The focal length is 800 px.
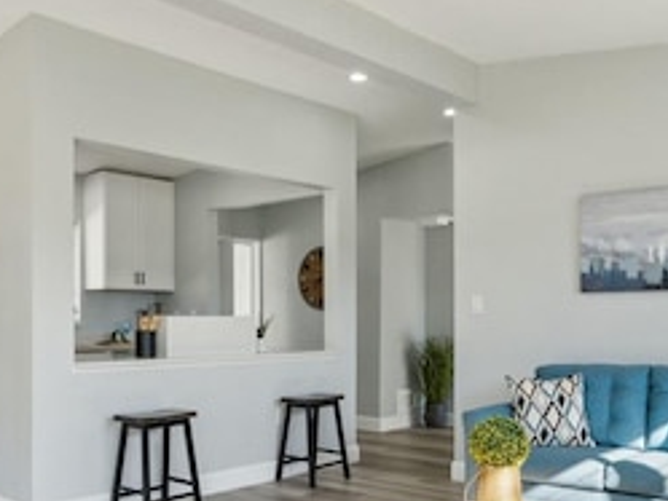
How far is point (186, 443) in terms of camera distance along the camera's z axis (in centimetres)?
469

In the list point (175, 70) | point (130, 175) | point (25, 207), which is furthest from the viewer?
point (130, 175)

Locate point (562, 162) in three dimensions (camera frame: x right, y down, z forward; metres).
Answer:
(1.39, -0.52, 5.19)

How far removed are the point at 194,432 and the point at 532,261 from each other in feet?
7.89

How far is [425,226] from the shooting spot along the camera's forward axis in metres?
8.93

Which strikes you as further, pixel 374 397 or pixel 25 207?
pixel 374 397

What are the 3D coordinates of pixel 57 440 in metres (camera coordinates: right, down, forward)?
(-1.52, 1.05, 4.21)

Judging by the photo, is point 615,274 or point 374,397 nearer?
point 615,274

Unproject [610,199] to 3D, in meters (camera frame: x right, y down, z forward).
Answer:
(1.62, -0.28, 4.98)

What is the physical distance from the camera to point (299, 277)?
8221 mm

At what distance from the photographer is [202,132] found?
520cm

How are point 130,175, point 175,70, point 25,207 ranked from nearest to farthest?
point 25,207
point 175,70
point 130,175

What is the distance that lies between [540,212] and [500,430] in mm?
2935

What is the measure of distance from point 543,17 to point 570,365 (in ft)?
6.34

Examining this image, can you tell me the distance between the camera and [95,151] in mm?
6410

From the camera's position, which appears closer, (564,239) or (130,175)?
(564,239)

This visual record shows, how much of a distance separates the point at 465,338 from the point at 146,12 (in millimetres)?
2863

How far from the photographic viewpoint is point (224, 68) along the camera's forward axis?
5248 mm

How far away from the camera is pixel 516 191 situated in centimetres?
533

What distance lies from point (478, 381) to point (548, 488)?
58.1 inches

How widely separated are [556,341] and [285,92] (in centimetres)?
252

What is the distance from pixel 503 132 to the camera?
5410mm

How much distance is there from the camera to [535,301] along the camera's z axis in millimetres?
5178
